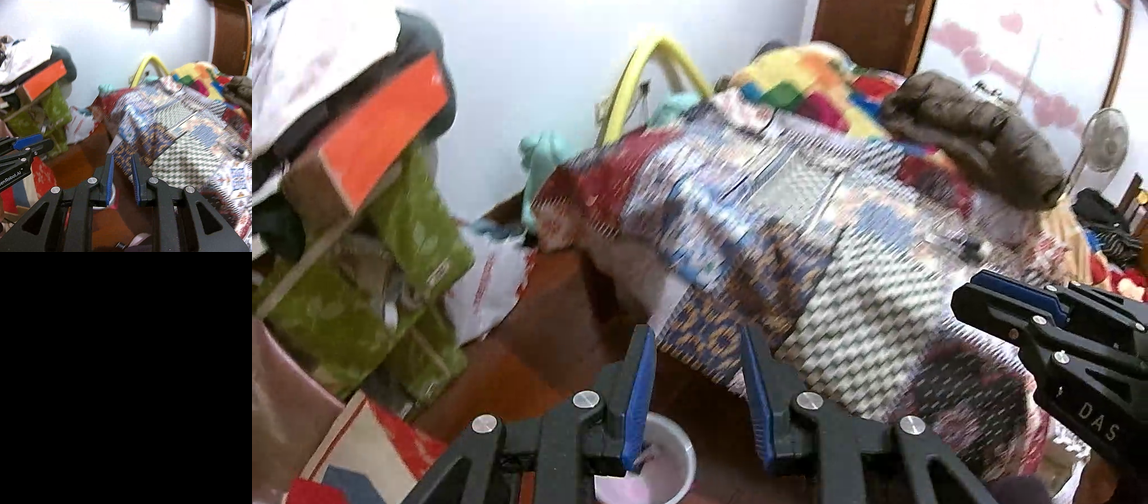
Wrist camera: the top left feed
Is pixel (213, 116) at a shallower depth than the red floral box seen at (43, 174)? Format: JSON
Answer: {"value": true}
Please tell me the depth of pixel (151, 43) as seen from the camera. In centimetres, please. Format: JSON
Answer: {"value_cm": 117.6}
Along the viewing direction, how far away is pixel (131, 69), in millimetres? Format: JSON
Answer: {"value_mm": 1277}
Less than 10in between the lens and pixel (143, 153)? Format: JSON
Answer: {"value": false}
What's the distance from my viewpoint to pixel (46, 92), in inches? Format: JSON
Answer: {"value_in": 20.6}
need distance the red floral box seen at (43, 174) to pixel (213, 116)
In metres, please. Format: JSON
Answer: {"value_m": 1.036}
